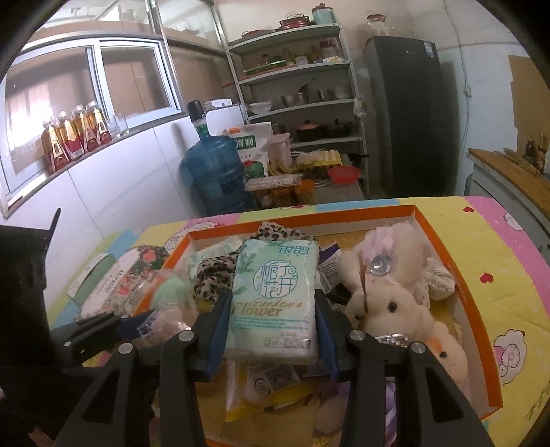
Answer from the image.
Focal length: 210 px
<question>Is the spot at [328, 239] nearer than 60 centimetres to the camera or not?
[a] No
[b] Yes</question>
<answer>b</answer>
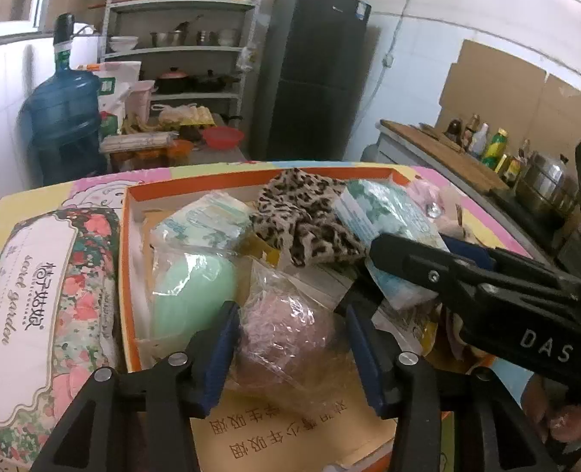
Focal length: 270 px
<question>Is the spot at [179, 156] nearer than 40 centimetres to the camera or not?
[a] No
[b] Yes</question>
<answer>a</answer>
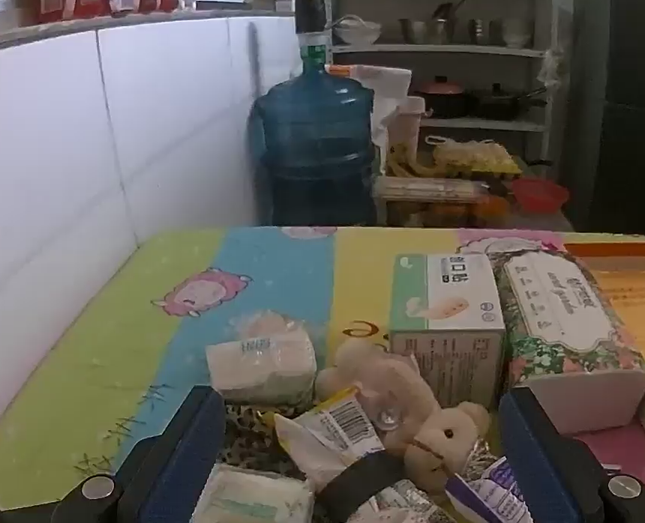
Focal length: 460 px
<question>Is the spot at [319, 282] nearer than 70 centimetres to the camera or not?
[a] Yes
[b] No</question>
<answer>a</answer>
